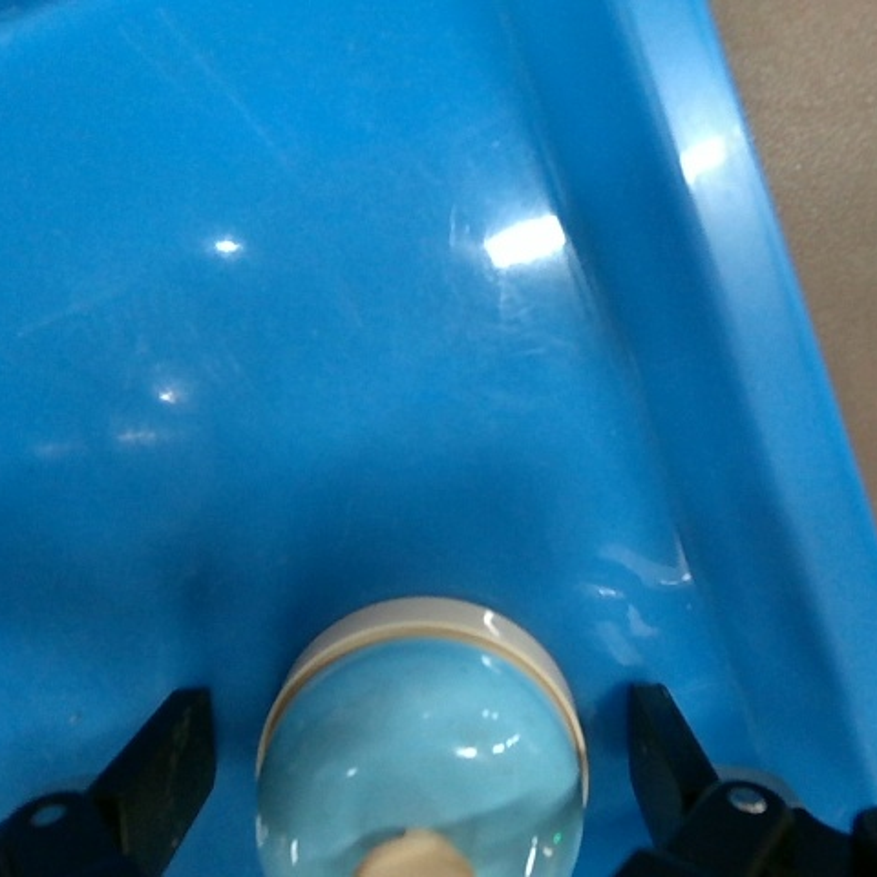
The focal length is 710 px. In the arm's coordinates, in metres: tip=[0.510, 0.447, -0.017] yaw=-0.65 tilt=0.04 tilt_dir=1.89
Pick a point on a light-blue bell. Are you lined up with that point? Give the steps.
Light-blue bell: at (421, 750)
Going straight down, the gripper lands at: (419, 698)
Error right in the picture ≈ 0.005 m
Error up in the picture ≈ 0.014 m (as if seen from straight overhead; perspective puts the point's pixel below the landing spot)
Picture right, in the arm's axes = (cos(yaw), sin(yaw)) = (cos(-0.65), sin(-0.65)) = (0.796, -0.605)
Picture up, in the arm's axes = (-sin(yaw), cos(yaw)) = (0.605, 0.796)
Move = error right × picture right + error up × picture up = 0.005 × (0.796, -0.605) + 0.014 × (0.605, 0.796) = (0.012, 0.008) m
Goal = tip + move = (0.510, 0.447) + (0.012, 0.008) = (0.522, 0.455) m
Length of the move = √(0.012² + 0.008²) = 0.014 m
Lined up (within 0.02 m)? 0.014 < 0.02, so yes
